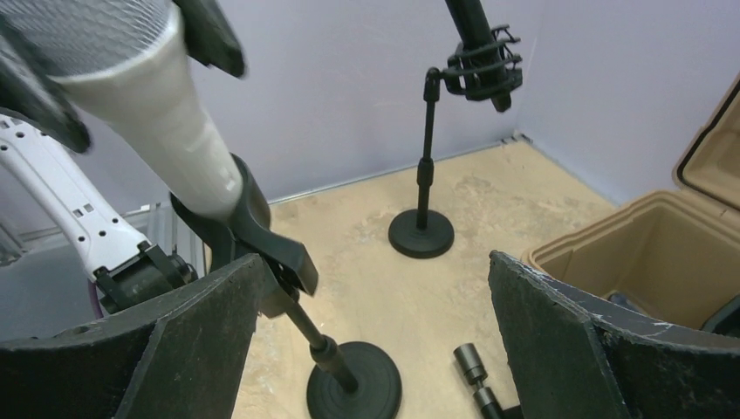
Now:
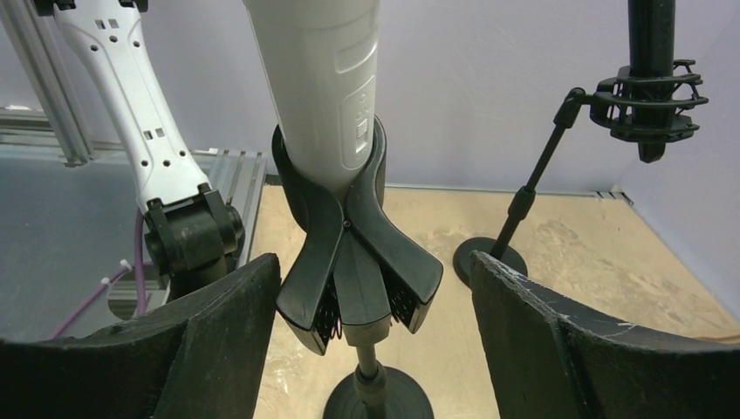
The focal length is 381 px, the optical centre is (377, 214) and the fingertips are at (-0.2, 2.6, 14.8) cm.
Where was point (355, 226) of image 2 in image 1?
[242, 238]
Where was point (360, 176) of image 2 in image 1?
[239, 204]
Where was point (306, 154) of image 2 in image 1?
[195, 201]
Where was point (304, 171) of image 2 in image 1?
[198, 212]
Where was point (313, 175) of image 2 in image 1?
[206, 213]
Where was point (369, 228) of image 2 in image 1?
[252, 236]
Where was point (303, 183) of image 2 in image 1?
[201, 221]
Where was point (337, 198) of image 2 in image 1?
[226, 224]
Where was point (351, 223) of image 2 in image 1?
[238, 237]
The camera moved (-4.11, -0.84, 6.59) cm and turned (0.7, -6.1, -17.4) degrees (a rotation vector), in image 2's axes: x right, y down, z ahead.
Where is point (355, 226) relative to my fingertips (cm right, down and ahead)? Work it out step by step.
Match in image 1: (242, 238)
Lens distortion: small
With the camera's turn undone = (242, 238) rotated by (-0.7, 6.1, 17.4) degrees = (284, 208)
Parallax in x = 284 − 355 = -71 px
Pixels from centre = 284 − 377 = -93 px
Depth = (focal length × move right − pixels from centre × move ahead) ÷ parallax = (381 × (-4.11) − (-93) × 6.59) ÷ (-71) = (-1565.91 − (-612.87)) ÷ (-71) = -953.04 ÷ (-71) = 13.4 cm
Right of the camera = (x − centre x) × depth ÷ focal length = (355 − 377) × 13.4 ÷ 381 = -0.8 cm
Down from the camera = (y − centre y) × depth ÷ focal length = (226 − 214) × 13.4 ÷ 381 = 0.4 cm
Offset = (right, down, depth) − fingertips = (-0.8, 0.4, 13.4) − (-0.2, 2.6, 14.8) = (-0.6, -2.2, -1.4) cm
Would closing now pinch that exact spot? no
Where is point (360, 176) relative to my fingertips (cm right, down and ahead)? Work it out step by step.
Match in image 1: (239, 204)
Lens distortion: small
With the camera's turn undone = (239, 204) rotated by (-0.7, 6.1, 17.4) degrees = (291, 175)
Parallax in x = 291 − 360 = -69 px
Pixels from centre = 291 − 377 = -86 px
Depth = (focal length × move right − pixels from centre × move ahead) ÷ parallax = (381 × (-4.11) − (-86) × 6.59) ÷ (-69) = (-1565.91 − (-566.74)) ÷ (-69) = -999.17 ÷ (-69) = 14.5 cm
Right of the camera = (x − centre x) × depth ÷ focal length = (360 − 377) × 14.5 ÷ 381 = -0.6 cm
Down from the camera = (y − centre y) × depth ÷ focal length = (176 − 214) × 14.5 ÷ 381 = -1.4 cm
Offset = (right, down, depth) − fingertips = (-0.6, -1.4, 14.5) − (-0.2, 2.6, 14.8) = (-0.4, -4.0, -0.3) cm
Would closing now pinch that exact spot? no
